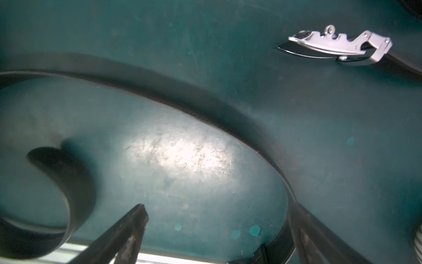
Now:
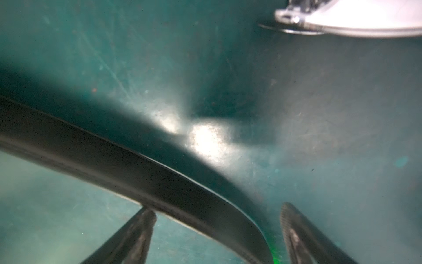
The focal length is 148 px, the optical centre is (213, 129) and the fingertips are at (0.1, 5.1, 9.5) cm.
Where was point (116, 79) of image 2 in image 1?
[195, 61]
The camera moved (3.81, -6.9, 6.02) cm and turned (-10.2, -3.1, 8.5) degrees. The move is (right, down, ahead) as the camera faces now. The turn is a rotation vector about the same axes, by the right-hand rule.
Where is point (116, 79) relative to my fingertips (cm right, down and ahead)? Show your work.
Match in image 1: (195, 61)
Lens distortion: small
Without the rotation = (195, 61) rotated by (10.2, 3.1, -8.5) degrees = (189, 30)
Disparity in x = 189 - 116 = 73 px
Pixels from centre = 189 - 213 = -24 px
Depth = (focal length * move right - pixels from centre * move ahead) / disparity = (148 * 3.81 - (-24) * 6.02) / 73 = (563.88 - (-144.48)) / 73 = 708.36 / 73 = 9.7 cm
Right of the camera: about -6.4 cm
Down from the camera: about -3.1 cm
Offset = (right, down, depth) - fingertips = (-6.4, -3.1, 9.7) - (0.1, 5.1, 9.5) = (-6.5, -8.2, 0.2) cm
Is that point where the fingertips would close? no
